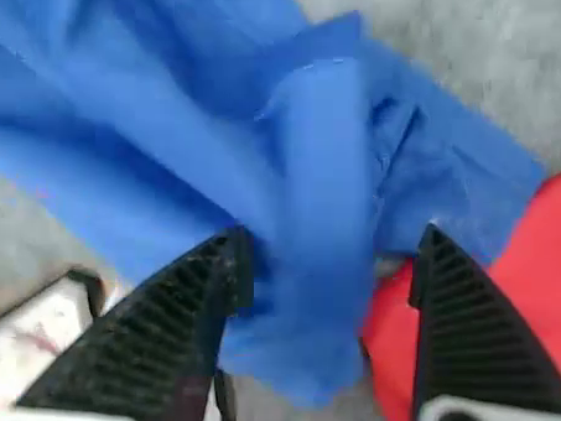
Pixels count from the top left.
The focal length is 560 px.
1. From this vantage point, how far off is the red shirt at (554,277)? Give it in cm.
Roughly 24.2 cm from the viewpoint.
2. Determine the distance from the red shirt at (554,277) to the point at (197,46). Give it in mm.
Approximately 177 mm.
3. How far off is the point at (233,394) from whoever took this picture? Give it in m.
Maybe 0.263 m.
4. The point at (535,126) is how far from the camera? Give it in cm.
23.1 cm or so.
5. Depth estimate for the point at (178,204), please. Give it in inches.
7.5 in, roughly.
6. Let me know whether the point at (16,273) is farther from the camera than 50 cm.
No
